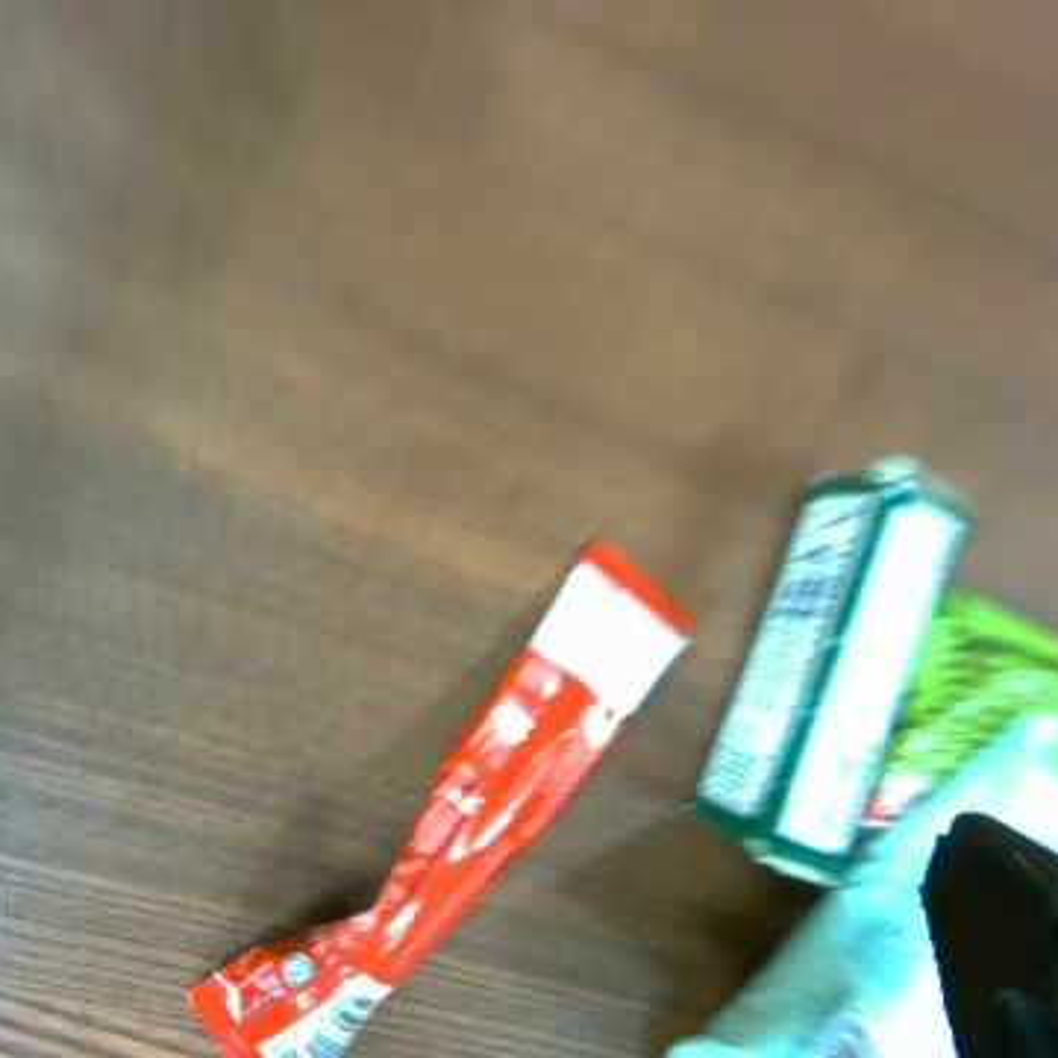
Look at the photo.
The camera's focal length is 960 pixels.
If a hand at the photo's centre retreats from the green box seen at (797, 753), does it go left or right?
Left
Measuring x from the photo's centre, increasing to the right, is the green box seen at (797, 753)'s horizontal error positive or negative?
Positive
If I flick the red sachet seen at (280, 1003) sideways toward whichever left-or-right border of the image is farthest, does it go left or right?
Right
